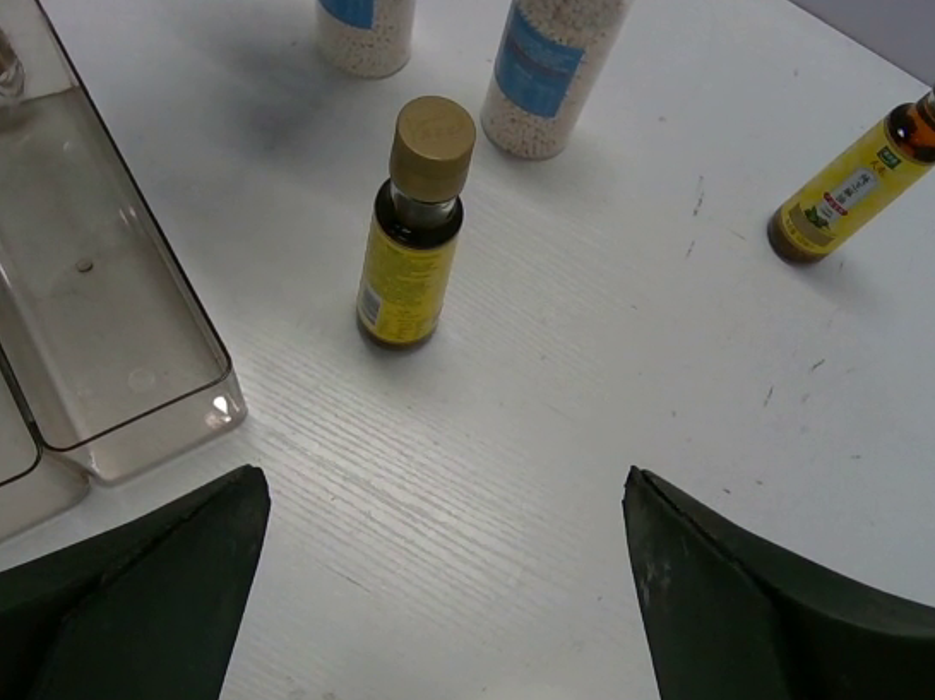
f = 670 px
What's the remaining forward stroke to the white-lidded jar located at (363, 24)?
approx. 13 in
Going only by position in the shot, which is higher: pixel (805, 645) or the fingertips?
the fingertips
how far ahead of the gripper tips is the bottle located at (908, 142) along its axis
approx. 10 in
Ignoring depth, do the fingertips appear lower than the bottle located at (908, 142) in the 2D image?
yes
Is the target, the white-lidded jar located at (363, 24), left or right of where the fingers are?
left
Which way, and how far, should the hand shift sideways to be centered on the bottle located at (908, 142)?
9 in to the right
